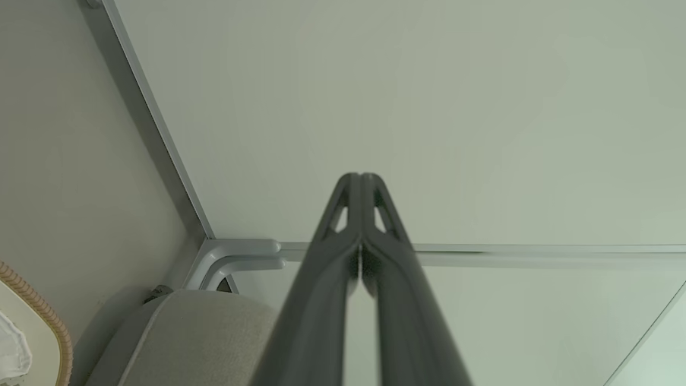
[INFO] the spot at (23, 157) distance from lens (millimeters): 500
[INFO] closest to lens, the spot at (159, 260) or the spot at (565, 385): spot at (159, 260)
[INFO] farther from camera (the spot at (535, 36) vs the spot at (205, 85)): spot at (205, 85)
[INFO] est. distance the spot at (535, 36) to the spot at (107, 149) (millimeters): 729
